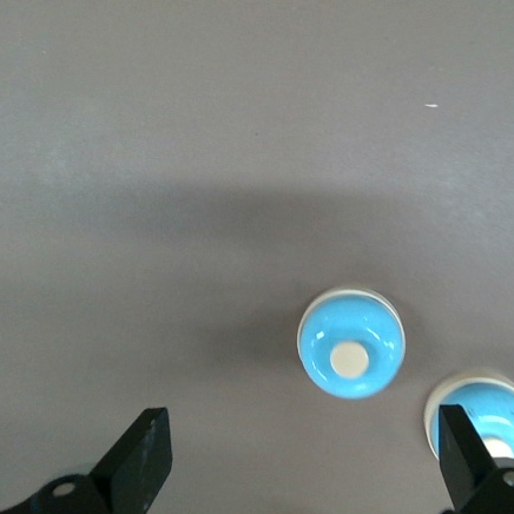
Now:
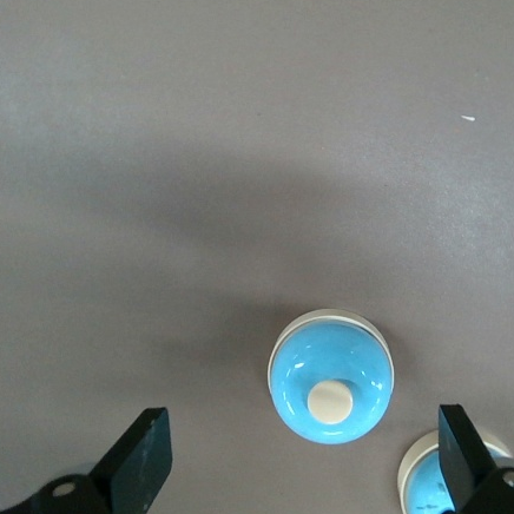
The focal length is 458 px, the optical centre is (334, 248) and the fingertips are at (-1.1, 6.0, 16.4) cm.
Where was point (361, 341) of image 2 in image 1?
[371, 308]
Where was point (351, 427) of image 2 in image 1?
[372, 379]
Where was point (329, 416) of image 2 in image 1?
[350, 372]
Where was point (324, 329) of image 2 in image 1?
[338, 303]
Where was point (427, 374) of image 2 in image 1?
[434, 329]
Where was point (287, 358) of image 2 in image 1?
[310, 331]
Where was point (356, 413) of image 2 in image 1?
[374, 366]
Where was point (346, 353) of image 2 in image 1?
[357, 319]
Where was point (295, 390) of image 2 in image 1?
[320, 355]
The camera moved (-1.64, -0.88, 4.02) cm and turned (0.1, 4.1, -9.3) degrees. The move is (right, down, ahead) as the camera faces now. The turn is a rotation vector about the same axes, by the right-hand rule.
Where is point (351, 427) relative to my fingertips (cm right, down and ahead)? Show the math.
In image 1: (372, 379)
Lens distortion: small
Without the rotation = (372, 379) rotated by (-0.1, -4.1, 9.3) degrees = (318, 381)
Disparity in y = 381 - 427 = -46 px
Pixels from centre = 381 - 248 = 133 px
Depth = (focal length × move down - pixels from centre × move ahead) / disparity = (458 × (-0.88) - 133 × 4.02) / (-46) = (-403.04 - 534.66) / (-46) = -937.7 / (-46) = 20.4 cm
Right of the camera = (x - centre x) × depth / focal length = (351 - 334) × 20.4 / 458 = 0.8 cm
Down from the camera = (y - centre y) × depth / focal length = (427 - 248) × 20.4 / 458 = 8.0 cm
From the fingertips = (right, down, depth) - fingertips = (0.8, 8.0, 20.4) - (-1.1, 6.0, 16.4) = (1.9, 2.0, 4.0) cm
Between the fingers? no
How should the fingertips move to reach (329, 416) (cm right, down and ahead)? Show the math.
In image 1: (350, 372)
Lens distortion: small
Without the rotation = (350, 372) rotated by (-0.1, -4.1, 9.3) degrees = (297, 371)
Disparity in y = 371 - 416 = -45 px
Pixels from centre = 371 - 248 = 123 px
Depth = (focal length × move down - pixels from centre × move ahead) / disparity = (458 × (-0.88) - 123 × 4.02) / (-45) = (-403.04 - 494.46) / (-45) = -897.5 / (-45) = 19.9 cm
Right of the camera = (x - centre x) × depth / focal length = (329 - 334) × 19.9 / 458 = -0.2 cm
Down from the camera = (y - centre y) × depth / focal length = (416 - 248) × 19.9 / 458 = 7.3 cm
From the fingertips = (right, down, depth) - fingertips = (-0.2, 7.3, 19.9) - (-1.1, 6.0, 16.4) = (0.9, 1.3, 3.5) cm
Between the fingers? no
